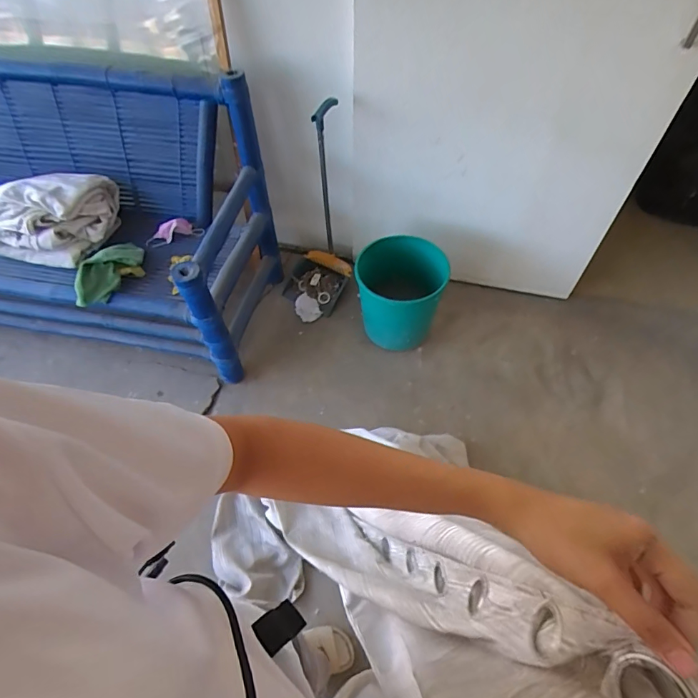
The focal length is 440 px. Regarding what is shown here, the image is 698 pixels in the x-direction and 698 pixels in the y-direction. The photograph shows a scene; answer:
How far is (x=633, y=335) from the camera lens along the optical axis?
5.984 feet

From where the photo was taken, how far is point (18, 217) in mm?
1563

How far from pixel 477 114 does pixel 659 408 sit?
125.3 centimetres

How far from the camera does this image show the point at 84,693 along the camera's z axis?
0.554 feet

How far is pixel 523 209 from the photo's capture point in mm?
1721

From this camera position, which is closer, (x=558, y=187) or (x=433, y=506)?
(x=433, y=506)

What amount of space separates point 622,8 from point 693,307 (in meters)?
1.256

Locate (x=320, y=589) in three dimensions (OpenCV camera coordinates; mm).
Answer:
(-89, 738, 1355)

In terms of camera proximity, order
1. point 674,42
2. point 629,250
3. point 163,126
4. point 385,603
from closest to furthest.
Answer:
1. point 385,603
2. point 674,42
3. point 163,126
4. point 629,250

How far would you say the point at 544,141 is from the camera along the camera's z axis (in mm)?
1555

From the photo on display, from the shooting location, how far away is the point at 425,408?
1708 millimetres

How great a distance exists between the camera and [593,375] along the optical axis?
1765mm

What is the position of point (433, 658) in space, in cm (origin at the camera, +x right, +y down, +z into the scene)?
(11.5, 41.8, 59.8)

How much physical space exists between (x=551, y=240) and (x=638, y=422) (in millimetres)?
757

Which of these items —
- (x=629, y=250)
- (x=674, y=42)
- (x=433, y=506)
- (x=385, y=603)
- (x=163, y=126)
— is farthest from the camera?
(x=629, y=250)

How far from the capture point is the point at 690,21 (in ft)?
3.767

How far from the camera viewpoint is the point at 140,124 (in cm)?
160.4

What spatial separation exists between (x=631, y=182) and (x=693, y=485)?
1039mm

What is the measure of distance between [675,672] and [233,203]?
165.3 centimetres

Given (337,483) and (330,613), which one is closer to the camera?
(337,483)

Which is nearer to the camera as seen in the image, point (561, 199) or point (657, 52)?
point (657, 52)

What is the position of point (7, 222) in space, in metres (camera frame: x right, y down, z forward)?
(-1.232, -0.455, 1.594)

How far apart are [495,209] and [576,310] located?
1.898 feet
